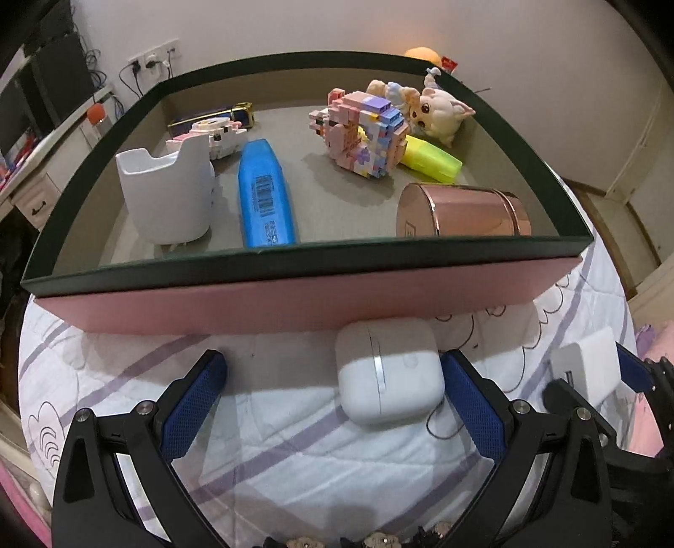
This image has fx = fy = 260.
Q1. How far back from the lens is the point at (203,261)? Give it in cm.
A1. 6.2 cm

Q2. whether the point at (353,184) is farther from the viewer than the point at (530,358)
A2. yes

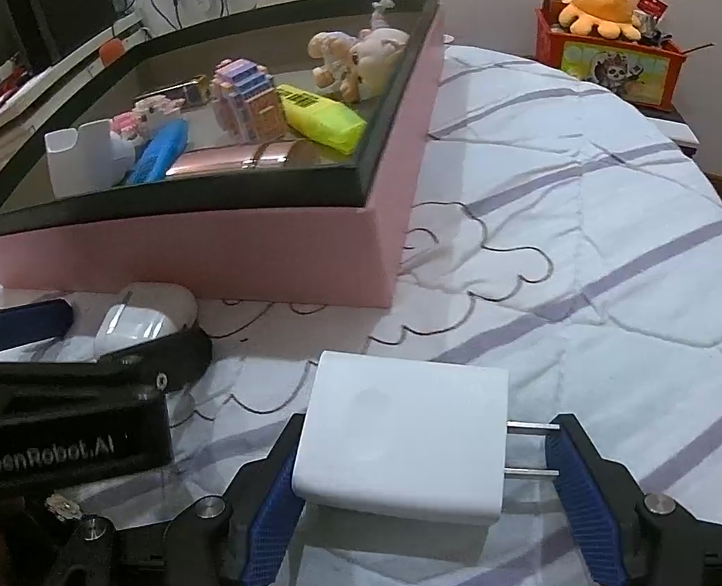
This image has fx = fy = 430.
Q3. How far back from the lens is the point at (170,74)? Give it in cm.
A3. 32.9 cm

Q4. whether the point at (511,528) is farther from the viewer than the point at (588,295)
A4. no

